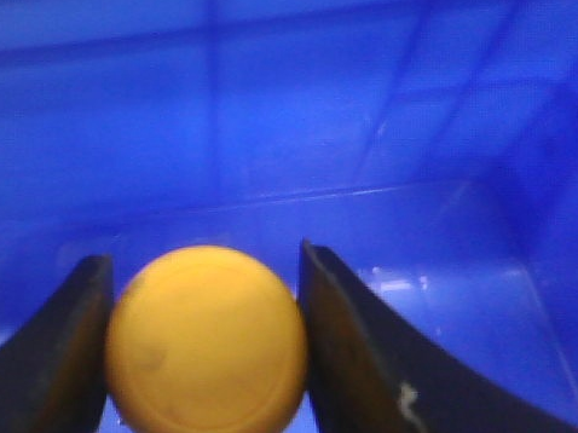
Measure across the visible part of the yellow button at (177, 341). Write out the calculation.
Actual size ≈ 3.4 cm
Opposite edges: (107, 341), (306, 341)
Size in the image = 306 - 107 = 199 px
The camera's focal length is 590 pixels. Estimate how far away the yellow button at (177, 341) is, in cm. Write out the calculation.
Distance from the camera = focal length * actual size / size in the image = 590 * 3.4 / 199 = 10.1 cm
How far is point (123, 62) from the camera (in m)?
0.18
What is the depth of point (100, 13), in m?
0.16
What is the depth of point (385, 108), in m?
0.21
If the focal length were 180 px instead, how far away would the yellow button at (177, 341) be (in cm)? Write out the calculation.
Distance from the camera = focal length * actual size / size in the image = 180 * 3.4 / 199 = 3.1 cm
